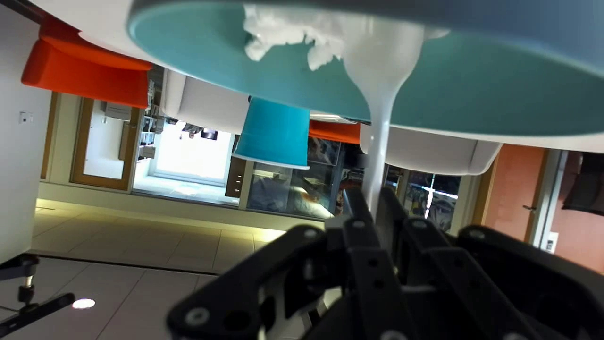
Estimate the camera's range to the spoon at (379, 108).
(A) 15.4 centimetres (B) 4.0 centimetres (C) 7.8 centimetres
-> A
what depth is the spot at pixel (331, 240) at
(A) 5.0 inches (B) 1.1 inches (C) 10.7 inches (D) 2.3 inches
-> A
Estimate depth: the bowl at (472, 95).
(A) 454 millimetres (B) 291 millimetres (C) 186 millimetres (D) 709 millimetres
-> C
